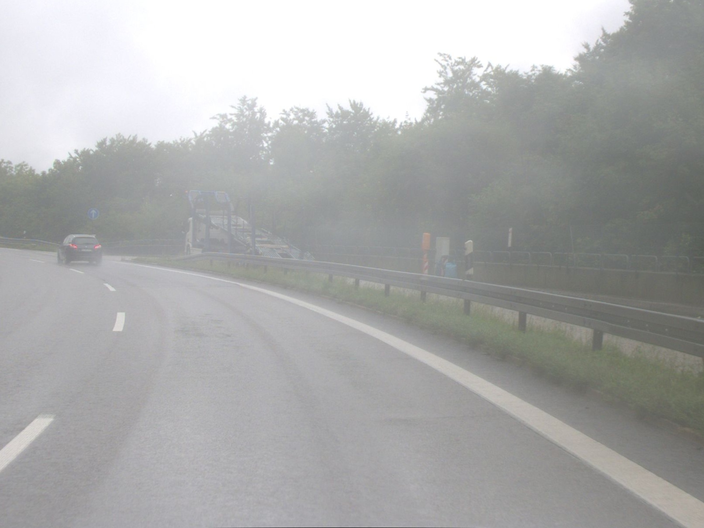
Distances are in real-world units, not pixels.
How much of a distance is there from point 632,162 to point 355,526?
144 ft

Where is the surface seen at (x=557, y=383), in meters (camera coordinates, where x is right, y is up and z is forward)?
(2.15, -1.24, 15.82)

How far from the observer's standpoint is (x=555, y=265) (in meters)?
47.1

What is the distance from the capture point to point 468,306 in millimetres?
25234

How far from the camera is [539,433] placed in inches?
470

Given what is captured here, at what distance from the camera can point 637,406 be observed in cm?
1321

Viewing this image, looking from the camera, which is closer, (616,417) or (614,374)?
(616,417)

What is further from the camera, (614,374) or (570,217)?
(570,217)

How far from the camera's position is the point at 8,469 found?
9.94 meters

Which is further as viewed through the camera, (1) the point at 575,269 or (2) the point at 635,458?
(1) the point at 575,269

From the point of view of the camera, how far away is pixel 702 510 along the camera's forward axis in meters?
8.59

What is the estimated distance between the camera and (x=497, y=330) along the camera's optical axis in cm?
2052

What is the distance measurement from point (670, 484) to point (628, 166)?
139 ft

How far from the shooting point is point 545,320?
2089 centimetres

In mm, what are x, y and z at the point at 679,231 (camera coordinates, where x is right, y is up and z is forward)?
(10993, 1098, 50735)

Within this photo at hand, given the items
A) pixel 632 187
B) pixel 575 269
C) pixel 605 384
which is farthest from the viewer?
pixel 632 187

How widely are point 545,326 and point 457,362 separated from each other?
278 cm

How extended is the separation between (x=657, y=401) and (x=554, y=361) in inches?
144

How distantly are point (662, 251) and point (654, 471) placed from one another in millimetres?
41498

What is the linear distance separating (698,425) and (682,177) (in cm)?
3994

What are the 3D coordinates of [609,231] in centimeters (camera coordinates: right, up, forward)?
(944, 120, 5536)

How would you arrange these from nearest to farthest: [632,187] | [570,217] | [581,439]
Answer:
[581,439] < [632,187] < [570,217]

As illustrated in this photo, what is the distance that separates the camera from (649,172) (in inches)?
2035
